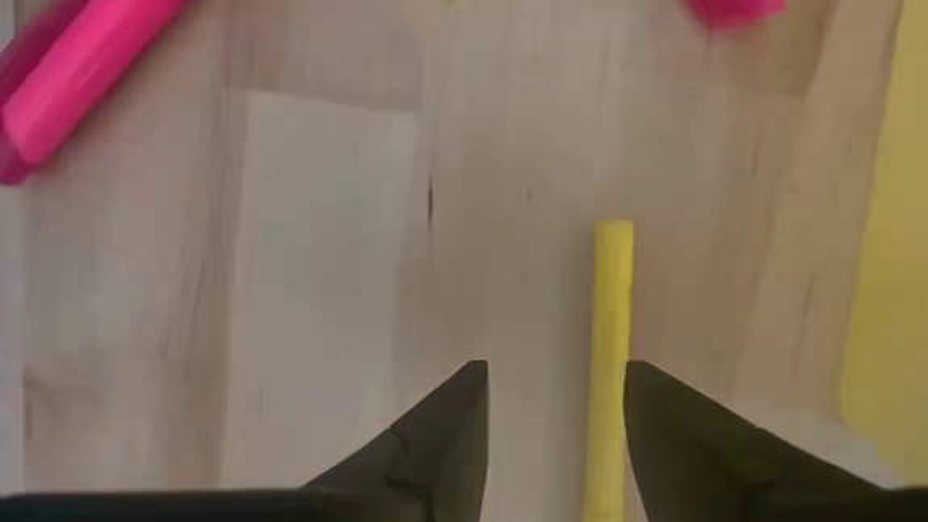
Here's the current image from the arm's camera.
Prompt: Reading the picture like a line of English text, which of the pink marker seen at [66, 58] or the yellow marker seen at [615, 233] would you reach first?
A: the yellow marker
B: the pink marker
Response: B

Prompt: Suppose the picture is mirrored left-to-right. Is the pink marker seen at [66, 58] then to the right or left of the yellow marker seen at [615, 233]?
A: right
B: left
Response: A

